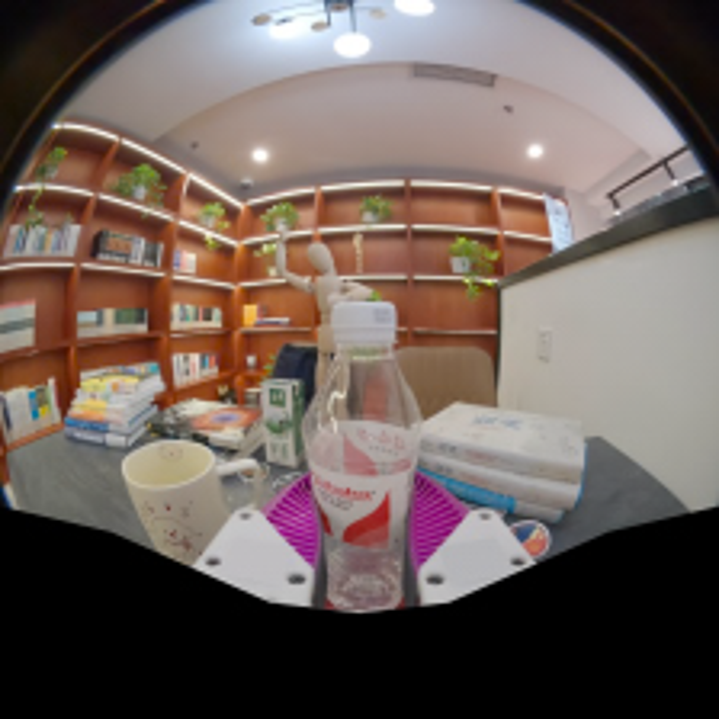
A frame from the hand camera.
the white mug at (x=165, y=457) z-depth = 20.1 centimetres.
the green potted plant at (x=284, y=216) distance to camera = 219.3 centimetres.
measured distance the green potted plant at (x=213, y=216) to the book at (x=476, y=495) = 257.0 centimetres.
